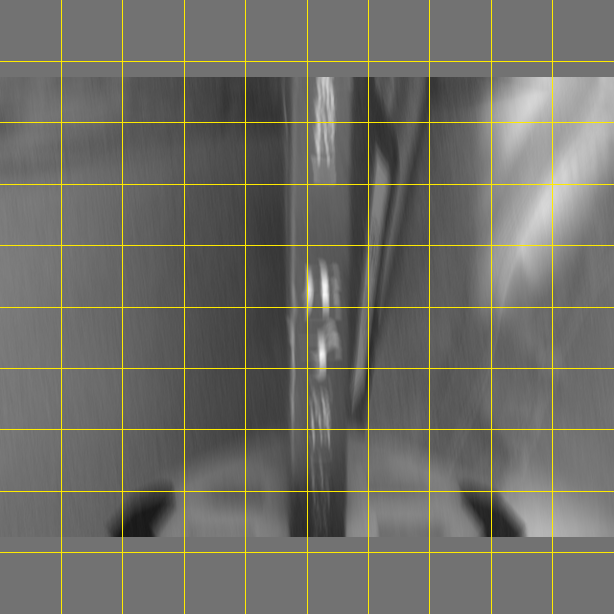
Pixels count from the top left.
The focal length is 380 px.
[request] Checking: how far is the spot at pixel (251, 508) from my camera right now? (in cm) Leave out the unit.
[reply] 6.0
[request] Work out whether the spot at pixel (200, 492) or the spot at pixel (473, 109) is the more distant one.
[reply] spot at pixel (473, 109)
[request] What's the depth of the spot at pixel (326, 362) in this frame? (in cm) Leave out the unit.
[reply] 5.7
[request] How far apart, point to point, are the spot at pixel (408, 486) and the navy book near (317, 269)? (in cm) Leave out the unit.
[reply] 4.6
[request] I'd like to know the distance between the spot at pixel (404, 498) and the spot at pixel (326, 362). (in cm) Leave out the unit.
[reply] 3.4
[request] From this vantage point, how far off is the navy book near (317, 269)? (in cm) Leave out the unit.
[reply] 5.4
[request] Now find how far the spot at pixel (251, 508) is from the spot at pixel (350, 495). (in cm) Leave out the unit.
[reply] 1.6
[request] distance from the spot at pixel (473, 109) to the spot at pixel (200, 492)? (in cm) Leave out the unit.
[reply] 16.1
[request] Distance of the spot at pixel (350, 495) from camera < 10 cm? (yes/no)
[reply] Yes
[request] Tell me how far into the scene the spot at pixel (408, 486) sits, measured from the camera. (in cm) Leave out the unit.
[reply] 7.1
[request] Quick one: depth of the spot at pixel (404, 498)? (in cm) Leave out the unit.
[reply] 7.0
